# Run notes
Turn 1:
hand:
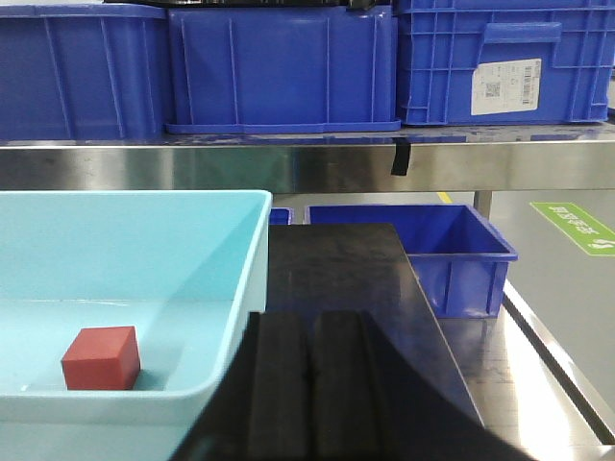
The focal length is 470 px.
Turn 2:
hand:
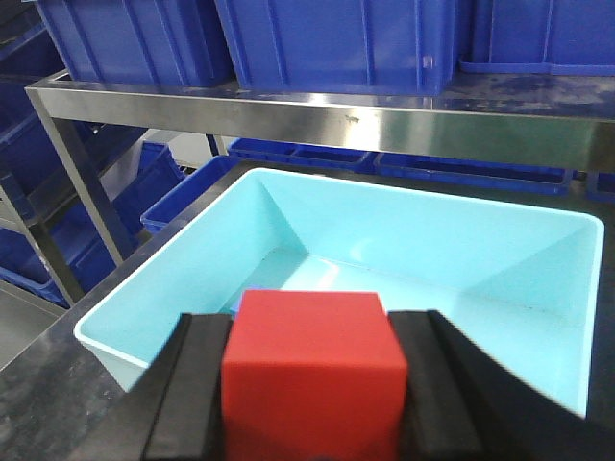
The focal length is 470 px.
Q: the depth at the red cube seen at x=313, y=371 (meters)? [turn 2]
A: 0.085
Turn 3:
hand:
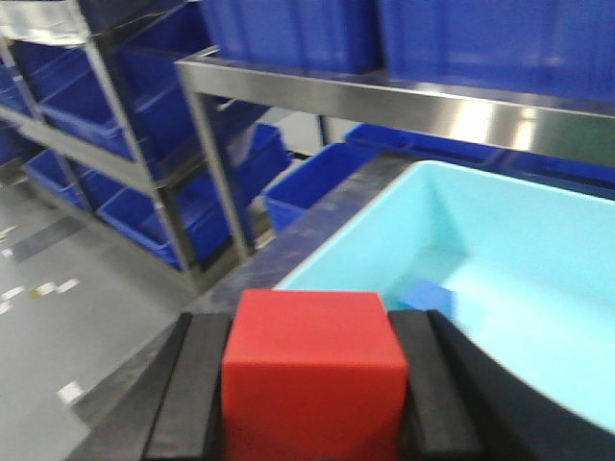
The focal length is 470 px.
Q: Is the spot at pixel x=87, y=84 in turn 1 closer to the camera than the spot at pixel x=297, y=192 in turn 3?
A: yes
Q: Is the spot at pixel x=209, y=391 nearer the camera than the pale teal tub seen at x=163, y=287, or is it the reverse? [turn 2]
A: spot at pixel x=209, y=391
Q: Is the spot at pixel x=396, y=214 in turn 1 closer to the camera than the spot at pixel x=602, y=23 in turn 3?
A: no
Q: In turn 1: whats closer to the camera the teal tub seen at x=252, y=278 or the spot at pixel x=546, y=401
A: teal tub seen at x=252, y=278
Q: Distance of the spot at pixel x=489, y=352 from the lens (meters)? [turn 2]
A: 0.389
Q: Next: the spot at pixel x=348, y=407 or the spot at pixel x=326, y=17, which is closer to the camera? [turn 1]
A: spot at pixel x=348, y=407
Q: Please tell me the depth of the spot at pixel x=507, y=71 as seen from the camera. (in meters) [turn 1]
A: 0.702
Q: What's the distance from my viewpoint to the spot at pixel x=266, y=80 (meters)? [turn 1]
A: 0.690
